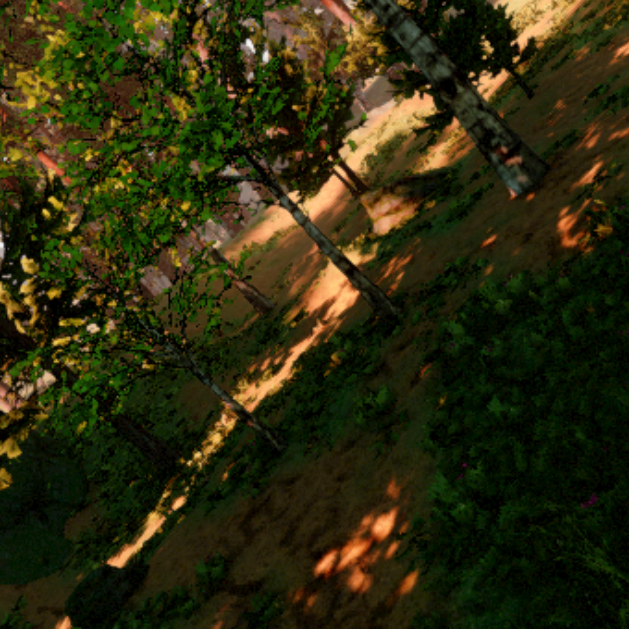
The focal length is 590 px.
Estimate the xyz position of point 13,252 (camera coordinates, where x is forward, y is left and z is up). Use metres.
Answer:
(14.35, 7.07, 1.40)

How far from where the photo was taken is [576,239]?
328 inches

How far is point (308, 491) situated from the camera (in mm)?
8929

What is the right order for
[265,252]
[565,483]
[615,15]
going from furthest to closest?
[265,252]
[615,15]
[565,483]

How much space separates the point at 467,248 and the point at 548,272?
3.51m

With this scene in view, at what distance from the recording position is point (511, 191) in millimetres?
11585

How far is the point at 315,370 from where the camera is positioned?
1253cm

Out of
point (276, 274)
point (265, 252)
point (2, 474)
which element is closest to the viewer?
point (2, 474)

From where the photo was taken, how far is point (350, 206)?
28835mm

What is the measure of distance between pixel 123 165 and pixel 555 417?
362 inches

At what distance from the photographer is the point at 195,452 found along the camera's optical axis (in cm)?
1557

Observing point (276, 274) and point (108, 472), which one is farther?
point (276, 274)

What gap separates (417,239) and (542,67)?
994cm

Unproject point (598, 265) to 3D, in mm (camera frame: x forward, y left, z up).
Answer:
(7216, -3490, 576)

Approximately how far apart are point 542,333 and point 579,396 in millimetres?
1277

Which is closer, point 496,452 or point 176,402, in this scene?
point 496,452

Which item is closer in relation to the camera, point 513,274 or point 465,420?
point 465,420

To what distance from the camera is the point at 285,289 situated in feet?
82.9

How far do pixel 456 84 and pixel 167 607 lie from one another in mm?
9964

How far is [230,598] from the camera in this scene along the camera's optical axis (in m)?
7.91

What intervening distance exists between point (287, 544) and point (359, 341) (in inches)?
191

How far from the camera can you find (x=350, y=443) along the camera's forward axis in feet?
29.9

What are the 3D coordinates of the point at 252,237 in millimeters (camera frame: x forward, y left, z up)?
(36671, 3719, 4522)
